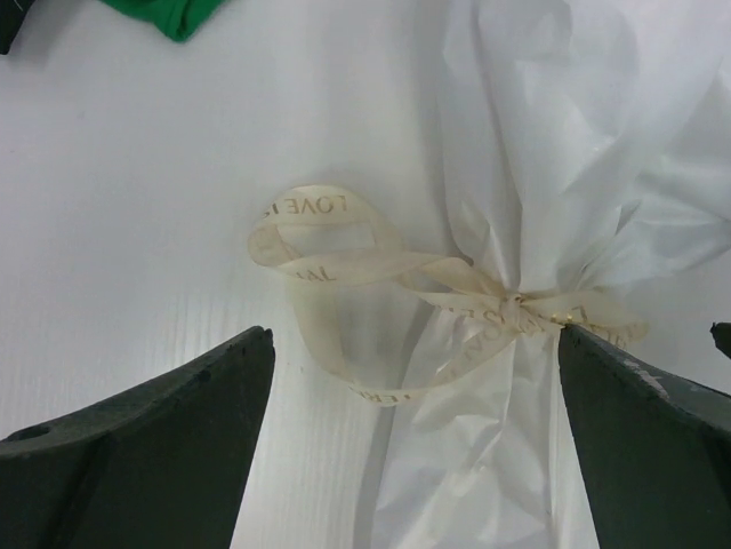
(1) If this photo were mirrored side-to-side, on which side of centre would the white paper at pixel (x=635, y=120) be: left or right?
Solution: left
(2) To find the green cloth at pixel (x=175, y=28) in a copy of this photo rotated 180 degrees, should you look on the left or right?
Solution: right
